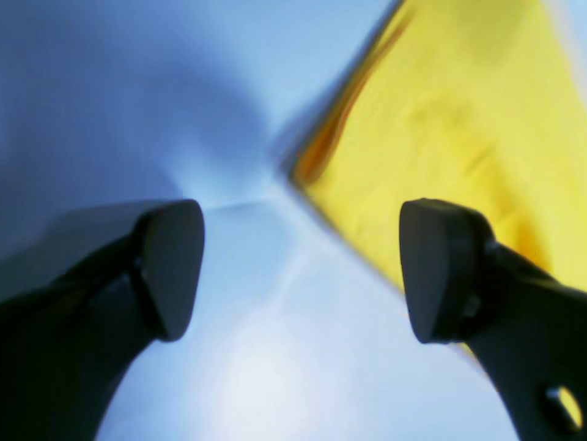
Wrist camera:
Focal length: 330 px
What's the depth to the spot at pixel x=74, y=128? Tell me briefly. Answer: Estimated at 0.110 m.
Give an estimate of the distance between the spot near x=490, y=135 and the spot at pixel x=74, y=128. Tell me briefly. Answer: Close to 0.277 m.
Is the spot near x=490, y=135 farther from the camera than the spot at pixel x=323, y=411? Answer yes or no. Answer: Yes.
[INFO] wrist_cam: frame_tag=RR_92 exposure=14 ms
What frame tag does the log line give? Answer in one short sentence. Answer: The frame tag is RR_92.
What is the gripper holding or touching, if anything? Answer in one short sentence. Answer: It doesn't seem to be holding anything, though one finger overlaps the yellow cloth in the view.
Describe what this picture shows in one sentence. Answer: A blurry close-up shows two gripper fingers held apart in front of a yellow piece of cloth lying on a pale bluish surface, with a darker blue area at the upper left.
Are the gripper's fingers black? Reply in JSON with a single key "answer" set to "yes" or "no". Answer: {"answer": "yes"}
